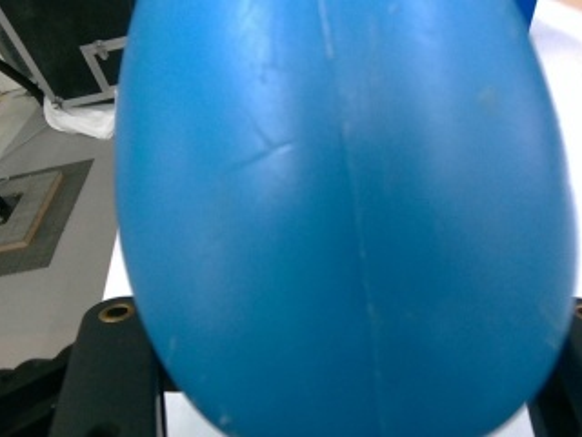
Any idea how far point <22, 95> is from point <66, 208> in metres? 1.42
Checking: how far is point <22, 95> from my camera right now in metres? 2.40
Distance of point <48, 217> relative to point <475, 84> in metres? 1.68
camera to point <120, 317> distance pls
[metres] 0.08
